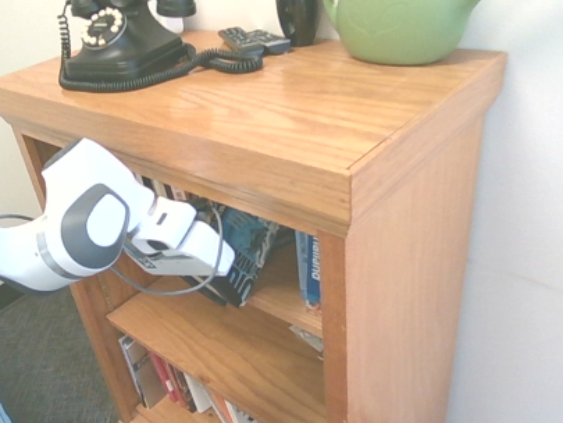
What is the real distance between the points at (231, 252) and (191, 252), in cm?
6.0
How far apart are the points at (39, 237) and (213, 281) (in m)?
0.265
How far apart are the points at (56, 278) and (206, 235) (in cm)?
19.6
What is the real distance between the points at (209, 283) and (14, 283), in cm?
26.8
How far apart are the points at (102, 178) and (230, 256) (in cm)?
19.5
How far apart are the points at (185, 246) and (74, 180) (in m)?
0.161
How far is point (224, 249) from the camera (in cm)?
72.9
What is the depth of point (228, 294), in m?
0.829
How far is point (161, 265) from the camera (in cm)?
81.8
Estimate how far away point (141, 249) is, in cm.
73.8
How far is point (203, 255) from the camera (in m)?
0.711
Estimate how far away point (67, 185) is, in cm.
66.1
